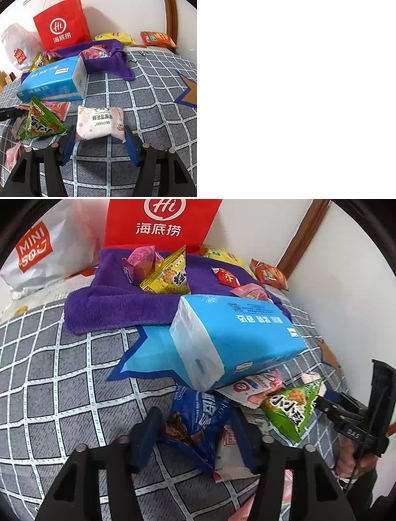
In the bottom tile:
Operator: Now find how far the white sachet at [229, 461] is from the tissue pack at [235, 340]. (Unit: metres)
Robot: Approximately 0.097m.
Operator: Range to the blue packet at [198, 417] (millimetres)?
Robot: I'd estimate 107mm.
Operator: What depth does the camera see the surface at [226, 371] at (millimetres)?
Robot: The camera is 103mm from the surface at [226, 371].
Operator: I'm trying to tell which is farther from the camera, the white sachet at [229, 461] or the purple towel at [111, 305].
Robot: The purple towel, I'd say.
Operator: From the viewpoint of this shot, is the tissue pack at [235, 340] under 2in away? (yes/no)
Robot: No.
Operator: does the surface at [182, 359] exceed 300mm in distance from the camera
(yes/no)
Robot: No.
